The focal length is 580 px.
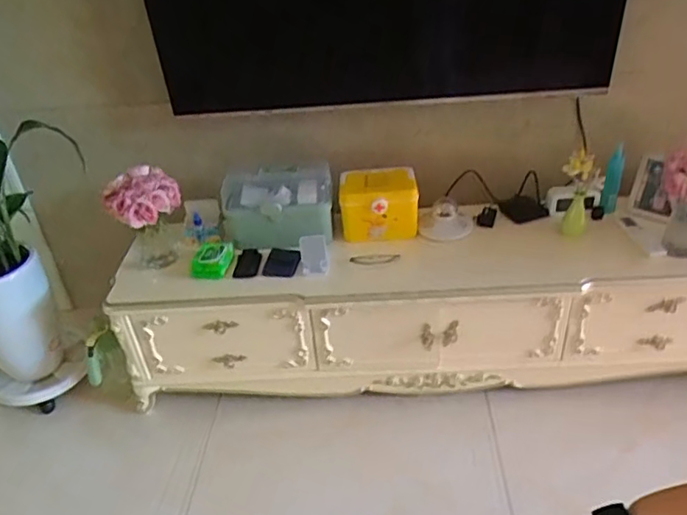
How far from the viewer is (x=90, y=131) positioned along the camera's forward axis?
1754mm

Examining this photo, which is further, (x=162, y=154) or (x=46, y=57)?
(x=162, y=154)

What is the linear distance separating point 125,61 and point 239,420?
1.024 meters

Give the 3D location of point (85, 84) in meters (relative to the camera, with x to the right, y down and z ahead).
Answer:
(-0.740, -0.498, 1.657)

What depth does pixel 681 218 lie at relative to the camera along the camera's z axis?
1537 millimetres

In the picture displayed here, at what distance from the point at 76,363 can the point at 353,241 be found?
924mm

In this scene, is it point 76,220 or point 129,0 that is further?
point 76,220

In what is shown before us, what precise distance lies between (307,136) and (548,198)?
0.723 metres

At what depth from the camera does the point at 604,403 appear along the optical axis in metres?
1.647

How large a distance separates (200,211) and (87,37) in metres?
0.552

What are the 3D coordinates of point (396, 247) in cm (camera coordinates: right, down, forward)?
(14.6, -2.7, 158.6)

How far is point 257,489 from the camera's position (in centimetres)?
138.6

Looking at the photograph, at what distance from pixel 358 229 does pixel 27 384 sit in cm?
107.6

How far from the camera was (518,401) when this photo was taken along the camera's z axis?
1.652 metres

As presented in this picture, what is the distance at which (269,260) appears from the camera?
1.554 m

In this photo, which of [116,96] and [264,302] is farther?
[116,96]

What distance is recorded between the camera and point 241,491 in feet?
4.512

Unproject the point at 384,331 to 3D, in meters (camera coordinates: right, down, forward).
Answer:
(0.109, 0.195, 1.524)

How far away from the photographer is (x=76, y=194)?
179.5 centimetres

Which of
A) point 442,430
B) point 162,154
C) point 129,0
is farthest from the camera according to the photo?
point 162,154

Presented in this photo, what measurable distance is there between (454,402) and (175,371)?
2.584 ft

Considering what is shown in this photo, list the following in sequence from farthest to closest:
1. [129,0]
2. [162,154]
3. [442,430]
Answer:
[162,154] → [442,430] → [129,0]

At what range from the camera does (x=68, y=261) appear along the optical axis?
196.2 centimetres
